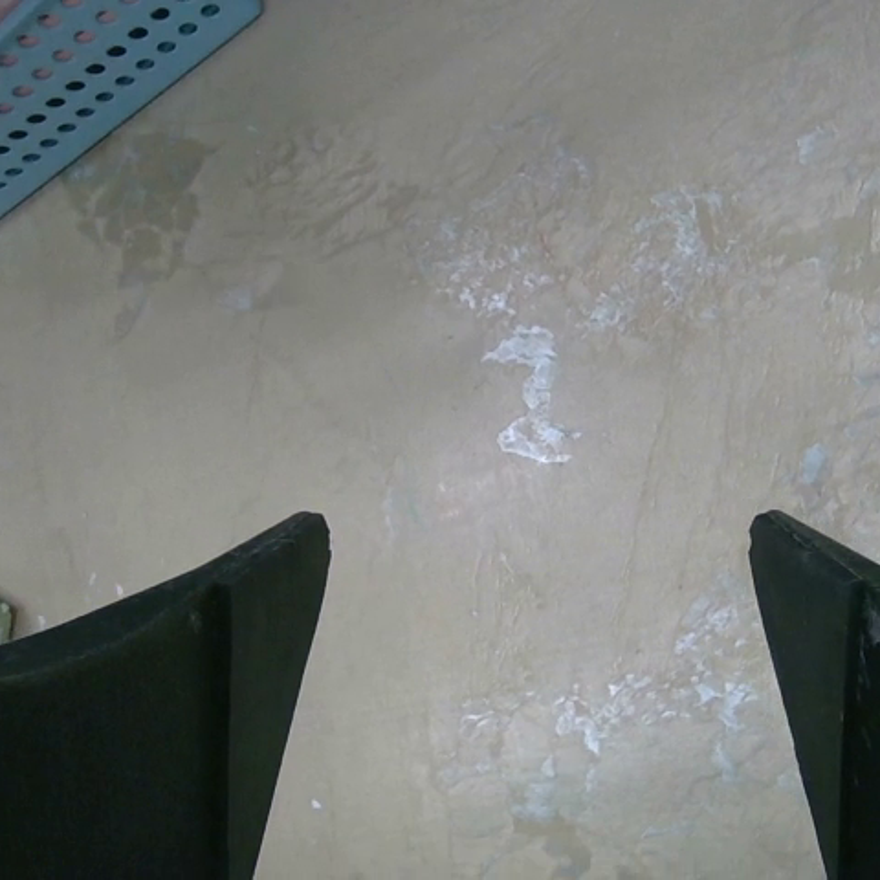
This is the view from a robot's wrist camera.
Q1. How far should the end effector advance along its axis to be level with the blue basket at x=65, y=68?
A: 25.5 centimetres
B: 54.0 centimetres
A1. A

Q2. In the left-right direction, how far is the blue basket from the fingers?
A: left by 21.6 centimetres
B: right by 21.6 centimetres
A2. A

